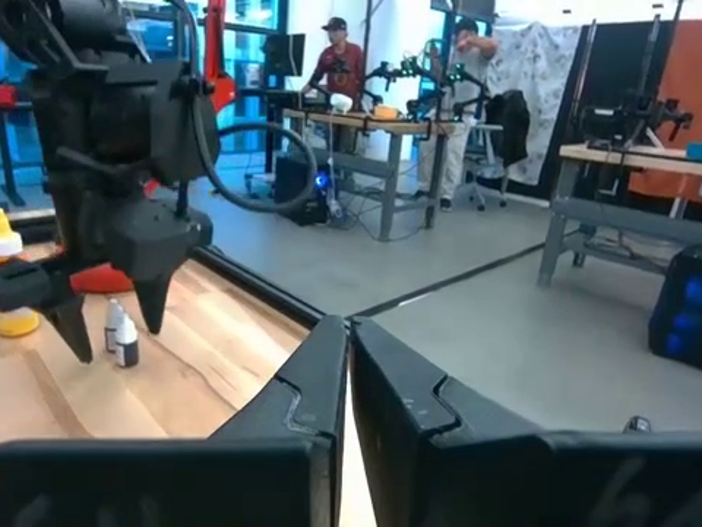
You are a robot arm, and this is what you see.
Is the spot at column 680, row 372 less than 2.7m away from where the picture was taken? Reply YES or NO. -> YES.
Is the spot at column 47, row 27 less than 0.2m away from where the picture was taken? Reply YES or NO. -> NO.
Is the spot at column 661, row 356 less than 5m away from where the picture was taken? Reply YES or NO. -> YES.
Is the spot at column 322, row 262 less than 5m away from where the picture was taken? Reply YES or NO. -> YES.
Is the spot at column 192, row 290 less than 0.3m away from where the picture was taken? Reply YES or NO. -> NO.
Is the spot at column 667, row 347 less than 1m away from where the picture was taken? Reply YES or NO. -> NO.
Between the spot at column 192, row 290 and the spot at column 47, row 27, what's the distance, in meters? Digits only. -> 0.33
